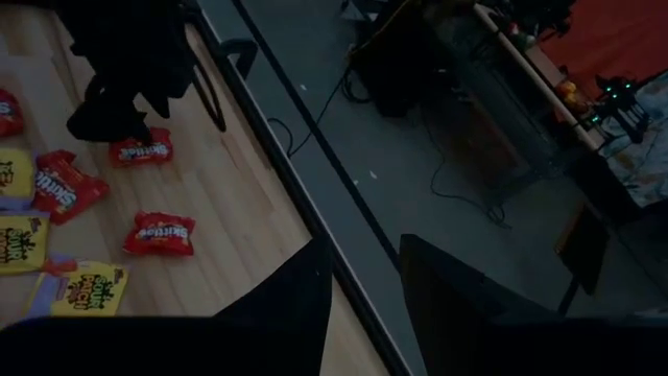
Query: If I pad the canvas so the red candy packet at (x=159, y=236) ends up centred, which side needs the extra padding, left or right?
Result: left
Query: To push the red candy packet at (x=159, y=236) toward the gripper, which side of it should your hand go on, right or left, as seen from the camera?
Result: left
